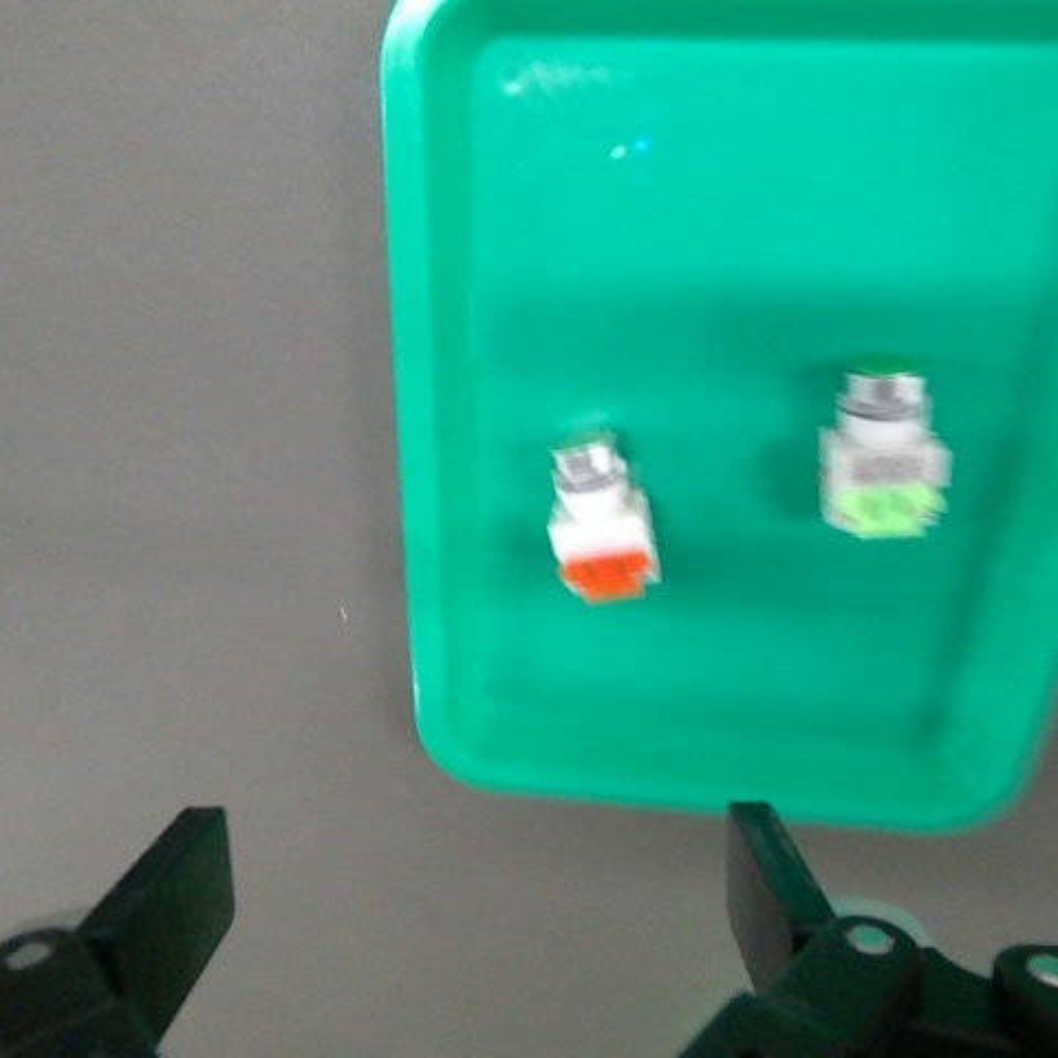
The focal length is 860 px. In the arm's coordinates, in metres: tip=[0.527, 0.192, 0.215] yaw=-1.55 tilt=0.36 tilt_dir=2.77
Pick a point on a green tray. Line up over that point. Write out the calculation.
Green tray: pixel (411, 437)
Going straight down, the gripper lands at: (573, 507)
Error right in the picture ≈ -0.060 m
Error up in the picture ≈ 0.028 m
Picture right, in the arm's axes = (cos(yaw), sin(yaw)) = (cos(-1.55), sin(-1.55)) = (0.021, -1.000)
Picture up, in the arm's axes = (-sin(yaw), cos(yaw)) = (1.000, 0.021)
Move = error right × picture right + error up × picture up = -0.060 × (0.021, -1.000) + 0.028 × (1.000, 0.021) = (0.027, 0.061) m
Goal = tip + move = (0.527, 0.192) + (0.027, 0.061) = (0.554, 0.253) m
Distance to move = √(0.027² + 0.061²) = 0.067 m
Already lined up (within 0.02 m)? 0.067 ≥ 0.02, so no
